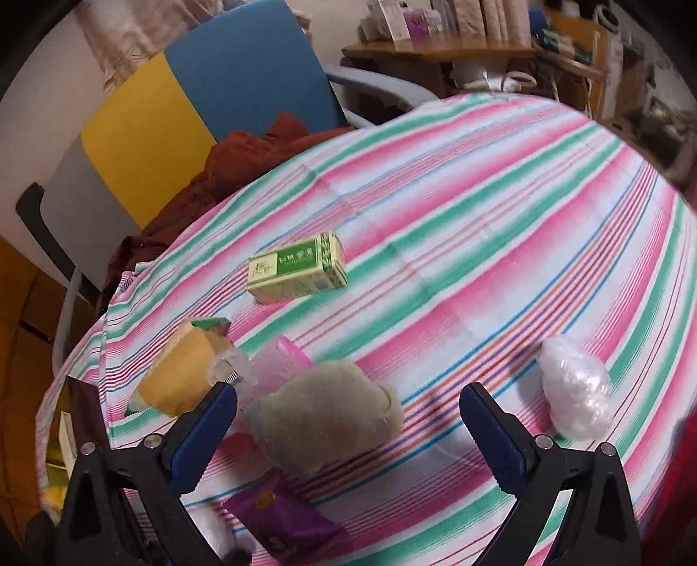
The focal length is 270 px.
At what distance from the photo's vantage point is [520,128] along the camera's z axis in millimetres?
228

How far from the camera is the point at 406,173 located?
233mm

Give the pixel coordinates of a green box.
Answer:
(299, 268)

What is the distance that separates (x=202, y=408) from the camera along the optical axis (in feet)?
0.274

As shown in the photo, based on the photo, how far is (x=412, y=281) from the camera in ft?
0.603

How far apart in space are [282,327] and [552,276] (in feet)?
0.676

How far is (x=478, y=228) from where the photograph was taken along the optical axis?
18.6 centimetres

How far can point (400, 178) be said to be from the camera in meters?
0.232

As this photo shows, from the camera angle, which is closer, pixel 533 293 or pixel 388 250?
pixel 533 293

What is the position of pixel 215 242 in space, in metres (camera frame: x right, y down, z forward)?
(-0.149, -0.072, 0.271)

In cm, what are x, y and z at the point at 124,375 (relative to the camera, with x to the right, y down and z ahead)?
(-26.7, 8.3, 22.9)

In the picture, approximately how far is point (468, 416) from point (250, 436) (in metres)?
0.144

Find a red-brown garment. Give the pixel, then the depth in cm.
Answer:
[244, 152], 29.0 cm

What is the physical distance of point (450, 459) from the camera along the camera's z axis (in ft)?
0.411

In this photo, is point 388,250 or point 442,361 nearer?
point 442,361

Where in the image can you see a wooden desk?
[440,47]

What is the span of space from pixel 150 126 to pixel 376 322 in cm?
84.0

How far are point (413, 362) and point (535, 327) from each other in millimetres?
85

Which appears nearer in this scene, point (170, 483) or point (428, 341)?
point (170, 483)

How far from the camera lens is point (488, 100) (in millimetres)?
270
